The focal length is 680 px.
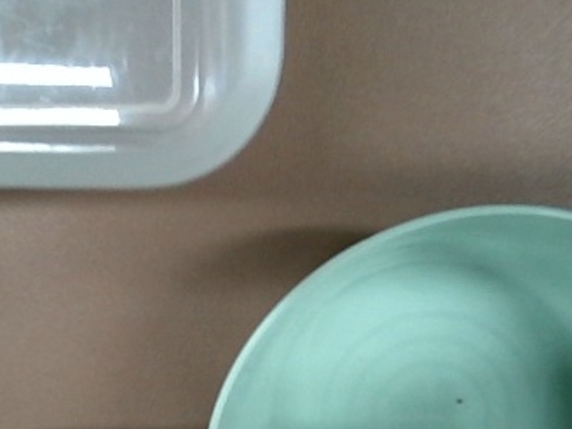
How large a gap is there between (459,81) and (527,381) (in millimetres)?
81

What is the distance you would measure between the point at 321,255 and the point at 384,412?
0.153 ft

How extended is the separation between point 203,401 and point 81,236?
0.180ft

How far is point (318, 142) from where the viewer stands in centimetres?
17.6

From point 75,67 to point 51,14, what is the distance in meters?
0.014

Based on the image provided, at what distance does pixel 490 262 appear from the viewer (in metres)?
0.178

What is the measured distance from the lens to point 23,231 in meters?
0.168

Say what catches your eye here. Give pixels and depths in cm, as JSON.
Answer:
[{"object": "bowl", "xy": [496, 405], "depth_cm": 18.7}]

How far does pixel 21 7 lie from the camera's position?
0.542ft

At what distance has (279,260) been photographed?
177 millimetres

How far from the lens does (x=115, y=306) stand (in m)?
0.172

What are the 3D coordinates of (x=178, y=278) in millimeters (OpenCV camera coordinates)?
(-28, 17, 174)

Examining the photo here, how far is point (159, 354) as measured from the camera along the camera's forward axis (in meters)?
0.175

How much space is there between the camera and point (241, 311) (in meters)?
0.177

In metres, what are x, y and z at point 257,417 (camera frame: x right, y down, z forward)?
(-0.008, 0.053, 0.173)
